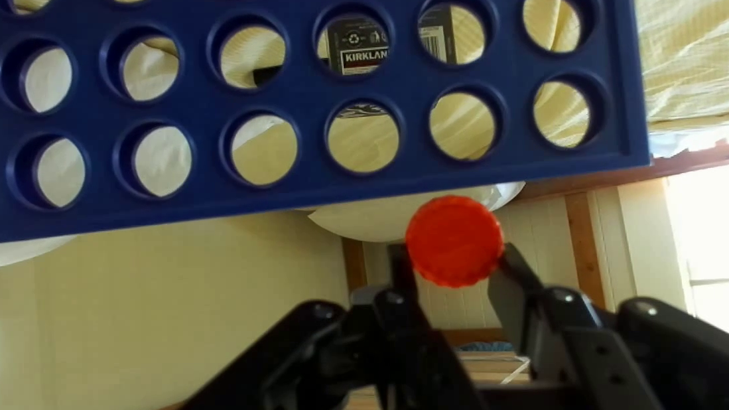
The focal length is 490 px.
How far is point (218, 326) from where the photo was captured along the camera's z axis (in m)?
1.586

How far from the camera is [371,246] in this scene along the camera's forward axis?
2.119 meters

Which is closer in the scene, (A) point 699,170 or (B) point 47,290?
(B) point 47,290

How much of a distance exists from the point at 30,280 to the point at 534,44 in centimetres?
136.5

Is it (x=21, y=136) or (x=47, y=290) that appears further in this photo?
(x=47, y=290)

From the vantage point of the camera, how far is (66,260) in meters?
1.257

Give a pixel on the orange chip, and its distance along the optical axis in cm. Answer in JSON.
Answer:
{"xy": [454, 241], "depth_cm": 15.5}

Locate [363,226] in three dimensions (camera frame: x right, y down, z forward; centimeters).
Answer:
(-0.4, 7.3, 163.2)

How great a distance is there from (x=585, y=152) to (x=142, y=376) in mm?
1471

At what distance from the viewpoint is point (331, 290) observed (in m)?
2.062

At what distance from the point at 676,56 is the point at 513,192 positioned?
2.928 feet

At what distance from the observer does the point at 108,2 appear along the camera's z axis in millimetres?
163

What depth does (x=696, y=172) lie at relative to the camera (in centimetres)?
143.4

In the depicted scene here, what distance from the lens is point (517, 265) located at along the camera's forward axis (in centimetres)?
14.5

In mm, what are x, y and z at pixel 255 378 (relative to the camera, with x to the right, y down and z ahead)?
(-21, 34, 95)

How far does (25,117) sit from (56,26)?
0.032m

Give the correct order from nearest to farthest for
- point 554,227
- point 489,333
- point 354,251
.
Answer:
point 554,227 < point 489,333 < point 354,251

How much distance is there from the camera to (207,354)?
5.040ft
